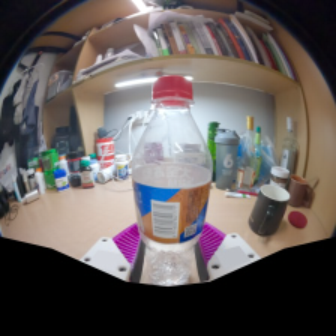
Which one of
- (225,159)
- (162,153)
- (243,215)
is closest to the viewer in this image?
(162,153)

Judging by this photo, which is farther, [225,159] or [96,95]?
[96,95]

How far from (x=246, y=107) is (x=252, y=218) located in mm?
669

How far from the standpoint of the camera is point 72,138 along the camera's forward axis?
25.06 inches

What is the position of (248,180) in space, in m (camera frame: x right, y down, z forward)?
(0.300, 0.051, 0.428)

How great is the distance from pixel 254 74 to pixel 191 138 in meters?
0.53

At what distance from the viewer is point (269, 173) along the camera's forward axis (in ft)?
1.46

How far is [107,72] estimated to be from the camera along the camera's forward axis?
0.35 meters

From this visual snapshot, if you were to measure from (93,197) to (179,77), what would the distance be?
45.3 cm

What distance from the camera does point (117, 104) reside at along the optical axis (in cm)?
73.3

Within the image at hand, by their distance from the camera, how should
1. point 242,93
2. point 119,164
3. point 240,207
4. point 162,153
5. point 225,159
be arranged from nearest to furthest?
point 162,153
point 240,207
point 225,159
point 119,164
point 242,93

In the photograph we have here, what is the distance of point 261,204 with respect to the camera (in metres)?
0.22

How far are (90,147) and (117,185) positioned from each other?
30.5 cm

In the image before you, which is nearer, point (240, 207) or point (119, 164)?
point (240, 207)

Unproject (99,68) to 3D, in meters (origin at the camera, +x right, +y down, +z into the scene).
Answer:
(-0.266, -0.382, 0.334)

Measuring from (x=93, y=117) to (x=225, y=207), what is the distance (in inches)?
29.58

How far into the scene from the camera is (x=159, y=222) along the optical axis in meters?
0.08

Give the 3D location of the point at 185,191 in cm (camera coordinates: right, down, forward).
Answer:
(1.0, 1.5, 7.8)

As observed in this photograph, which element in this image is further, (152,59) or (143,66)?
(143,66)

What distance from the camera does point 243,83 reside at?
46.5cm

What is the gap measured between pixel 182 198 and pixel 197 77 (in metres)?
0.62

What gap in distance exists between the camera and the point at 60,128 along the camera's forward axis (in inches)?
21.67

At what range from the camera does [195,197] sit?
8.1cm
